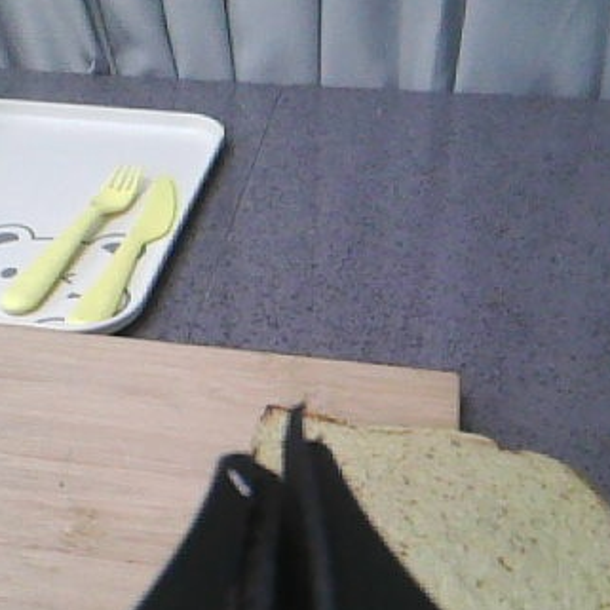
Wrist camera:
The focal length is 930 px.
If I poke the thick bread located at x=504, y=534 on its right side, will it slide toward the centre of the photo? Answer: Yes
Swinging the camera to the right, is the thick bread located at x=504, y=534 lost from view later or earlier than the middle of the current shot? Answer: Later
